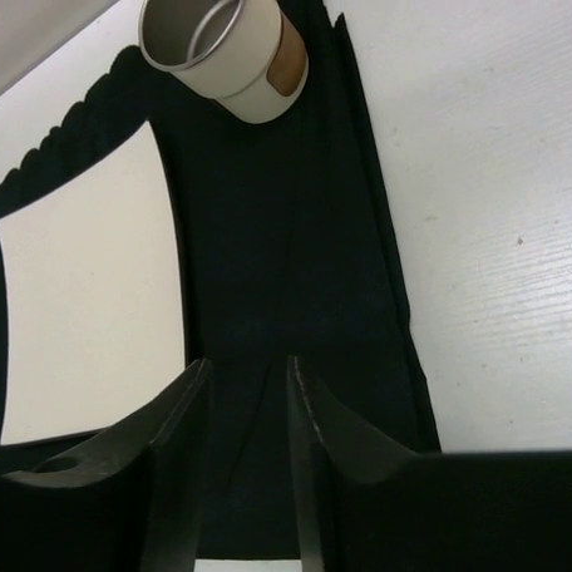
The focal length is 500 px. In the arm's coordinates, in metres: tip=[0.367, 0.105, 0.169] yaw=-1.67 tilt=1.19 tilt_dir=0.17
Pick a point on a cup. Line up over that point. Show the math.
Cup: at (220, 50)
Where the gripper would land: (401, 389)
Error right in the picture ≈ -0.054 m
Error up in the picture ≈ 0.172 m
Picture right, in the arm's axes = (cos(yaw), sin(yaw)) = (cos(-1.67), sin(-1.67)) = (-0.099, -0.995)
Picture up, in the arm's axes = (-sin(yaw), cos(yaw)) = (0.995, -0.099)
Move = error right × picture right + error up × picture up = -0.054 × (-0.099, -0.995) + 0.172 × (0.995, -0.099) = (0.176, 0.037) m
Goal = tip + move = (0.367, 0.105) + (0.176, 0.037) = (0.543, 0.142) m
Length of the move = √(0.176² + 0.037²) = 0.180 m
Lined up before moving (within 0.02 m)? 0.180 ≥ 0.02, so no
